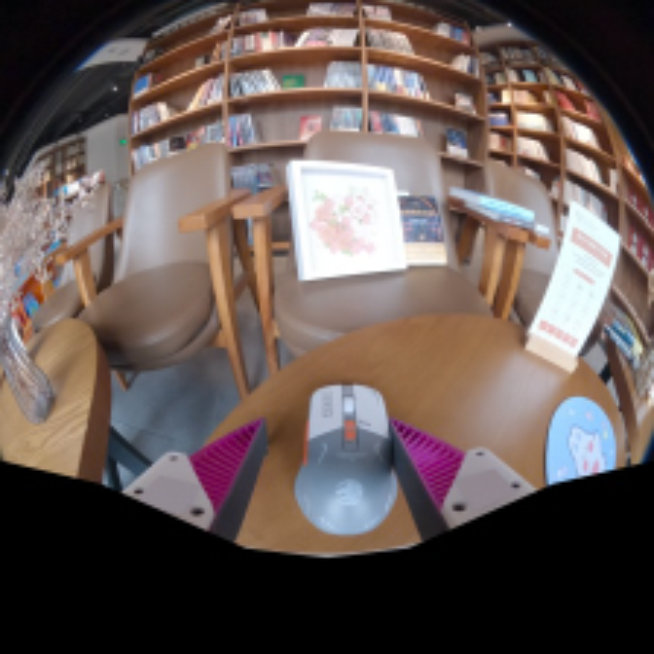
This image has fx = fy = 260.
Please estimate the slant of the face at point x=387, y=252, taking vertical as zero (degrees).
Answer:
33°
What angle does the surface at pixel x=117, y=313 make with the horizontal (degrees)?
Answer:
4°
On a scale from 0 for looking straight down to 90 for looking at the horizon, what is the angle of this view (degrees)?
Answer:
51°
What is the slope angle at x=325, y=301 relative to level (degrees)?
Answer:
1°
